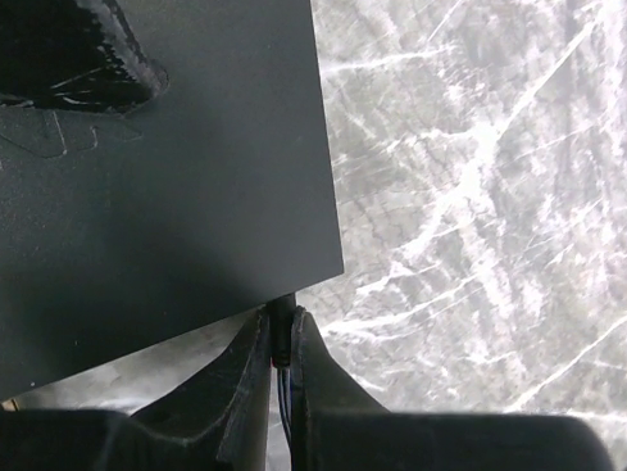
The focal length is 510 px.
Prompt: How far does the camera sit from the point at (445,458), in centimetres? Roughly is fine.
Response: 3

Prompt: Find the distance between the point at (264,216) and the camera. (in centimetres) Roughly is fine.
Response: 11

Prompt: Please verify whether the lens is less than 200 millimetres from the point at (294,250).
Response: yes

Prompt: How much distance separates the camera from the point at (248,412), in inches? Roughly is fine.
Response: 3

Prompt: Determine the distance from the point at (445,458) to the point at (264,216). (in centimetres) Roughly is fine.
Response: 9

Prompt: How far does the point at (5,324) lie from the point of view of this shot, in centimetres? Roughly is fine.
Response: 9

